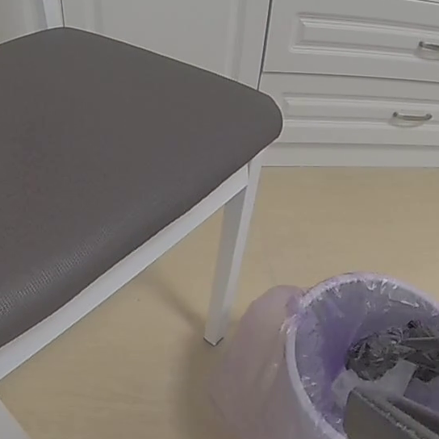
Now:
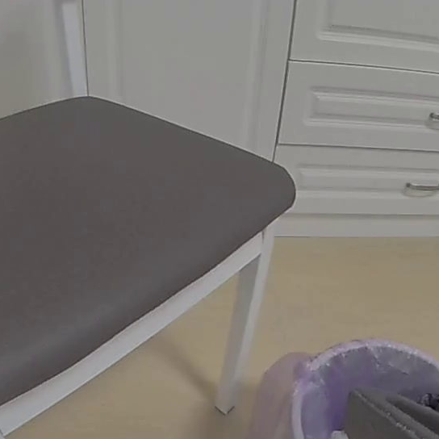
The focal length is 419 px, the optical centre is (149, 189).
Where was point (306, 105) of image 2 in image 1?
[292, 32]
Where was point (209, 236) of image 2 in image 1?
[194, 171]
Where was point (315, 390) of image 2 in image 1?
[309, 329]
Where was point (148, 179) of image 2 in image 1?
[129, 112]
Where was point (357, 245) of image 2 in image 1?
[342, 175]
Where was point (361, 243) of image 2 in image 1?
[347, 172]
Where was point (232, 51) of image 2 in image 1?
out of view
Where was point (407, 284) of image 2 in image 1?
[392, 214]
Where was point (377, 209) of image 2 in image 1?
[363, 139]
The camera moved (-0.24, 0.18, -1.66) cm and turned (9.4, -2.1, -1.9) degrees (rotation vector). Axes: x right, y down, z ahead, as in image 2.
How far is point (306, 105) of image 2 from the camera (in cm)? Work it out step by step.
Match in image 1: (292, 32)
Lens distortion: too large to triangulate
Estimated depth ≈ 82.4 cm
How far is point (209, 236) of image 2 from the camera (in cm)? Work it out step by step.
Match in image 1: (194, 171)
Lens distortion: small
Corrected for the turn = (194, 171) rotated by (-9.4, 2.1, 1.9) degrees = (209, 242)
Disparity in y = 242 − 236 = 6 px, too small to triangulate
Estimated depth ≈ 32.7 cm
